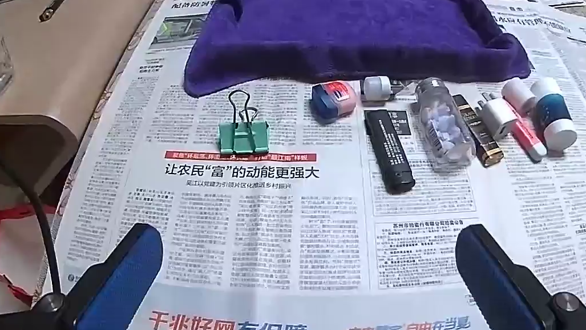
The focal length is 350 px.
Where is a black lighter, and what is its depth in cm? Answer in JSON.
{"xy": [390, 153], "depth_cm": 28.7}
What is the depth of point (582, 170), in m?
0.283
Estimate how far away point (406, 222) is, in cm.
25.9
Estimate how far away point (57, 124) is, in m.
0.282
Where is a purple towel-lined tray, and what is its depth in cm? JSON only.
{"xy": [350, 16], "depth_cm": 42.4}
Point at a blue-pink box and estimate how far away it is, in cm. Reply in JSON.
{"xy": [331, 101], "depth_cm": 31.2}
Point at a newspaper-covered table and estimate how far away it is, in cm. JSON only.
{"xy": [259, 244], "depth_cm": 24.7}
